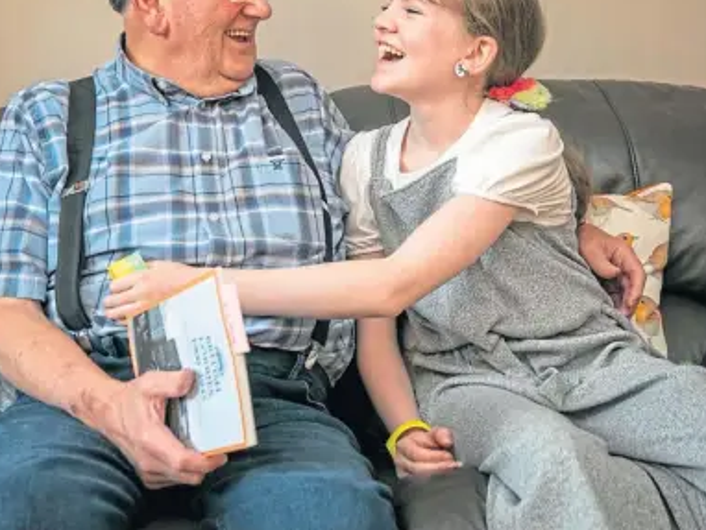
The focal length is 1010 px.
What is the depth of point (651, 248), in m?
1.75
